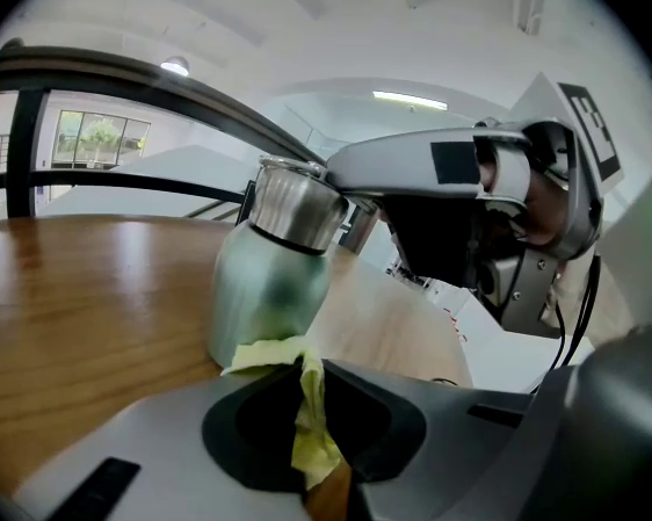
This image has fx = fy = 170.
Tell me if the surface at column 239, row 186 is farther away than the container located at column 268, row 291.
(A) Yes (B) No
(A)
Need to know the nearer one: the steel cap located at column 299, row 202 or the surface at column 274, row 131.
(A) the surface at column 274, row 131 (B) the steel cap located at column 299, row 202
(B)
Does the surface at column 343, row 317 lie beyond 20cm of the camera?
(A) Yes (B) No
(A)
